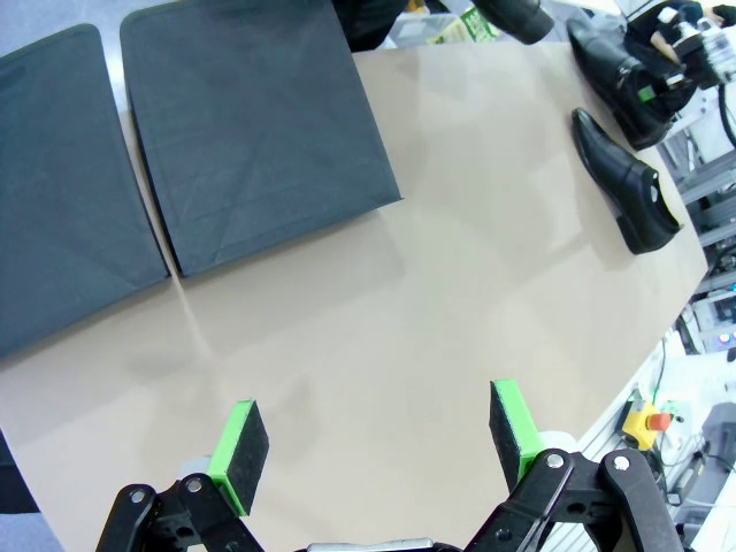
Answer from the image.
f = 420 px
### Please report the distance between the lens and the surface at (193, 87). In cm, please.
30.7 cm

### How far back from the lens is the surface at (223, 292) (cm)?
37.3 cm

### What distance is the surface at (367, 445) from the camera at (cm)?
38.8 cm

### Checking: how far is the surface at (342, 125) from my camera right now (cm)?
37.0 cm

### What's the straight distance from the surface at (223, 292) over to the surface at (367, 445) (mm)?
202 mm

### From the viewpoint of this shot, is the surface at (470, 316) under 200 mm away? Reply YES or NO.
NO

